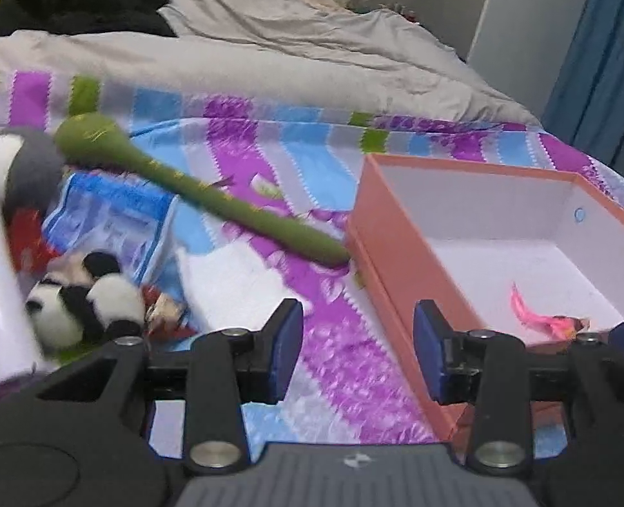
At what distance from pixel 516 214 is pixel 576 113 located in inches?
84.09

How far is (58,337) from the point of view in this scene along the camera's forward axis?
1.200 ft

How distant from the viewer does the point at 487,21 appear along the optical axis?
6.173 ft

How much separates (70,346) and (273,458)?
0.382m

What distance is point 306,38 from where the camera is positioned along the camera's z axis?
1.070 meters

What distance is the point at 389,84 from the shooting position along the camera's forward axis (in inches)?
37.71

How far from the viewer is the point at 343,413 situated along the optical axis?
0.379m

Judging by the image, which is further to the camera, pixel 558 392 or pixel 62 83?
pixel 62 83

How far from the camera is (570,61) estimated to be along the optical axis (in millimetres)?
2211

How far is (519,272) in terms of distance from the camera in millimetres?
601

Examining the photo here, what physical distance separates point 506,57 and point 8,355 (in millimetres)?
2340

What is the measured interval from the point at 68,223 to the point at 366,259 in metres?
0.323

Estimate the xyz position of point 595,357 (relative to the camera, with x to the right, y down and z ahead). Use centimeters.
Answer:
(5.6, 2.2, 8.3)

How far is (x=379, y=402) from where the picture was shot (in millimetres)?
385

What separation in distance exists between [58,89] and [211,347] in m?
0.700

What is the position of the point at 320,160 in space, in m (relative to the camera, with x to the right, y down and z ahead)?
(0.012, -0.142, 0.732)

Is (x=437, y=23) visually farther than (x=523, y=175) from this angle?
Yes

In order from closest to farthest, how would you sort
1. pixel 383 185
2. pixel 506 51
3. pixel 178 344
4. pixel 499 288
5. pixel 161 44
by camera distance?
pixel 178 344
pixel 383 185
pixel 499 288
pixel 161 44
pixel 506 51

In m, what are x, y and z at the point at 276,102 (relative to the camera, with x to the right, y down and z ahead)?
(-0.062, -0.249, 0.774)

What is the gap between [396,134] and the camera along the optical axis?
2.722 feet

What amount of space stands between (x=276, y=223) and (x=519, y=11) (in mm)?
2011

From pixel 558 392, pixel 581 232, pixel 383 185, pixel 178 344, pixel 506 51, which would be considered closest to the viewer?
pixel 558 392
